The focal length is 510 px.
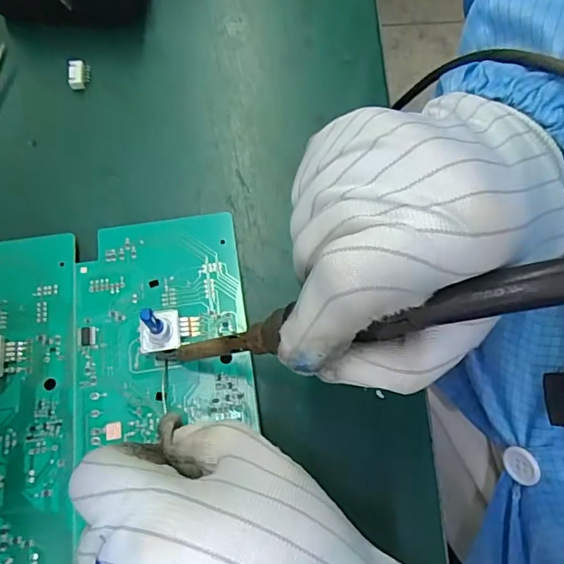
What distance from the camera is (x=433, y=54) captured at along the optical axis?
1236mm

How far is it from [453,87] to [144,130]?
168 mm

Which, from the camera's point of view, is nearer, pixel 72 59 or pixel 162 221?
pixel 162 221

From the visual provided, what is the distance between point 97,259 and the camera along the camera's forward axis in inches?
10.28

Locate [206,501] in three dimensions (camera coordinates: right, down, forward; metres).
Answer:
(-0.023, 0.067, 0.156)

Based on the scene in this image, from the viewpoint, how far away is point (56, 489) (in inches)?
8.63

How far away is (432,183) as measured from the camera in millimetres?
148

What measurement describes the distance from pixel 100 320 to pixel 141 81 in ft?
0.499

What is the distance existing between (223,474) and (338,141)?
119mm

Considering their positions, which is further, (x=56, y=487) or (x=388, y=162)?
(x=56, y=487)

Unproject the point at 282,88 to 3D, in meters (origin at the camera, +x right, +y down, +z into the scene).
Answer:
(0.000, -0.115, 0.306)

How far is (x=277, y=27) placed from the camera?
1.062 feet

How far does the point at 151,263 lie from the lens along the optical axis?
26.0 centimetres

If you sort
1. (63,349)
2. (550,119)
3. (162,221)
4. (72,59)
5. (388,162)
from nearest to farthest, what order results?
1. (388,162)
2. (550,119)
3. (63,349)
4. (162,221)
5. (72,59)

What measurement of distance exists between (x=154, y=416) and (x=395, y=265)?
0.467 ft

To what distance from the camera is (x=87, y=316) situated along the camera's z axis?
0.816ft

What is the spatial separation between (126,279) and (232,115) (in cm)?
11.5

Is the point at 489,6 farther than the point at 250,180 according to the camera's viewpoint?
No

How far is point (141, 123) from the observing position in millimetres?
295

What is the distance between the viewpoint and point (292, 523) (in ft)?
0.518

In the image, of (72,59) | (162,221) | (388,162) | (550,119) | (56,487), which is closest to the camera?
(388,162)

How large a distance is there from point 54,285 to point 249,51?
180 millimetres

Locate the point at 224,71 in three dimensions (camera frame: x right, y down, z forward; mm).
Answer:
(-35, -127, 308)
